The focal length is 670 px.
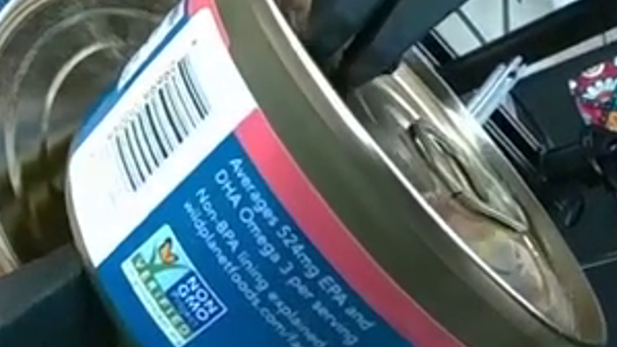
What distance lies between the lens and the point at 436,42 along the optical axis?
0.774m

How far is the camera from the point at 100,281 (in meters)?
0.088

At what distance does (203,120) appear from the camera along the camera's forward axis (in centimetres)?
7.9

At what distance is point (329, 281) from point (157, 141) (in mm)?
28

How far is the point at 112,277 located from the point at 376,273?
3.5cm

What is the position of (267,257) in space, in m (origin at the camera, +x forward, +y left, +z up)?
(0.077, 0.005, -0.009)

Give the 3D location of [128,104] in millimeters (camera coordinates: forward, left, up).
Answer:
(89, 24, 9)

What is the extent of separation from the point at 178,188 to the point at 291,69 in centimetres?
2.1

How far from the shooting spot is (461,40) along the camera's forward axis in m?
0.776

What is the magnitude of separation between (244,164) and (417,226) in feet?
0.067

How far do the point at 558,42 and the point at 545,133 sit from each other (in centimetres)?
27.6

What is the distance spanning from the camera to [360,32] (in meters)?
0.095

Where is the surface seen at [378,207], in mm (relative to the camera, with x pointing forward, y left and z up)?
(72, -8, -4)

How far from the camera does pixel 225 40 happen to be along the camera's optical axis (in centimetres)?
7.8

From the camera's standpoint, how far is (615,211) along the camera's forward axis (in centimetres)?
258.3

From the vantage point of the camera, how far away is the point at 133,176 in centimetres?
8.5

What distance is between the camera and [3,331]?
73mm

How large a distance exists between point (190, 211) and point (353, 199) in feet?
0.067
